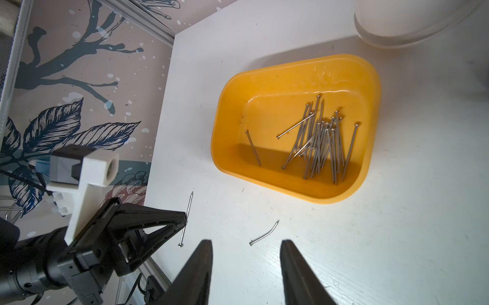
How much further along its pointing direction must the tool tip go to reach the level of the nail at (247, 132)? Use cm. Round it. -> 26 centimeters
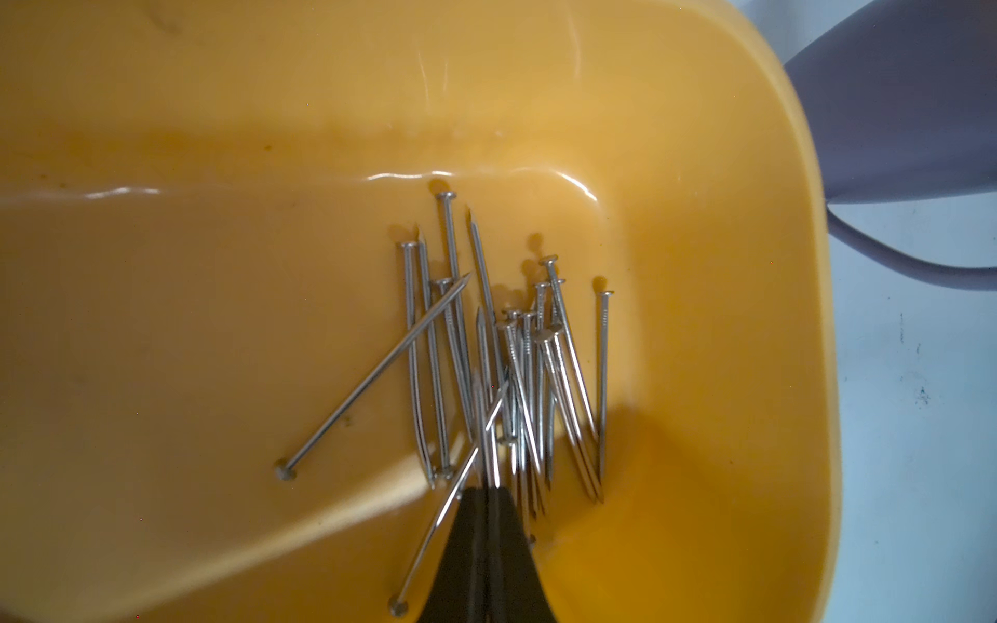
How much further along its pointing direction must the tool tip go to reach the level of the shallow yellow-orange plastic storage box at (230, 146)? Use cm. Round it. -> 3 centimeters
